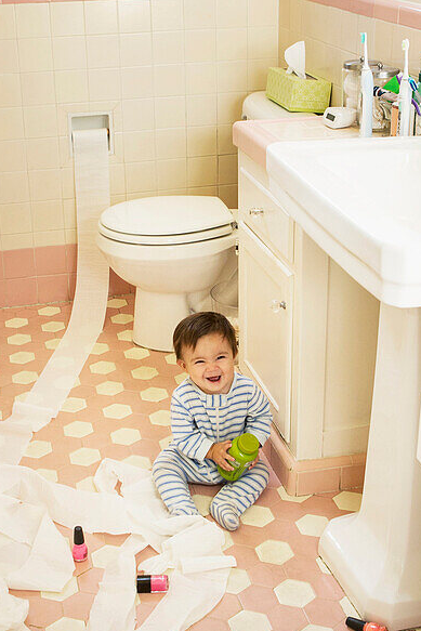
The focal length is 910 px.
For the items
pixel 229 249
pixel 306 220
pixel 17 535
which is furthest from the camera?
pixel 229 249

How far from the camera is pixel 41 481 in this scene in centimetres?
242

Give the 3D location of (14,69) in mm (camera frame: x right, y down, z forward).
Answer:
(-706, -885, 3228)

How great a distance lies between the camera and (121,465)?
99.0 inches

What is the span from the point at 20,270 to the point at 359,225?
2.15 meters

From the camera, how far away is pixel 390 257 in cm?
155

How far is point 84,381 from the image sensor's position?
3.00 meters

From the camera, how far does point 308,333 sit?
2.25 metres

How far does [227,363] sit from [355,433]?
0.38m

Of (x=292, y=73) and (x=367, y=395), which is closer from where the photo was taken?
(x=367, y=395)

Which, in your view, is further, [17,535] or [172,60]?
[172,60]

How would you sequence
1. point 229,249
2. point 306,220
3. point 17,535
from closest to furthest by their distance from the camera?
point 306,220
point 17,535
point 229,249

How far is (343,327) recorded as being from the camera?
7.40 ft

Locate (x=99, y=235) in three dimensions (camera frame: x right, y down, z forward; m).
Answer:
(-0.40, -0.29, 3.24)

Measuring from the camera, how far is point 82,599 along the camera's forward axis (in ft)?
6.83

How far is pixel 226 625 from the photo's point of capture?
200 centimetres

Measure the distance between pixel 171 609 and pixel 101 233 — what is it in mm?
1437

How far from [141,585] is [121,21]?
205cm

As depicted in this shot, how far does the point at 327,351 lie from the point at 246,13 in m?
1.66

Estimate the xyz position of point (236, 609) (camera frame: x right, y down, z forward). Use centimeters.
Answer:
(6, 64, 205)

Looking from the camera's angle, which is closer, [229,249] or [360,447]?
[360,447]

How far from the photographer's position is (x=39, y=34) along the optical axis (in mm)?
3202

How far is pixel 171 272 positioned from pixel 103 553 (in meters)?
1.05
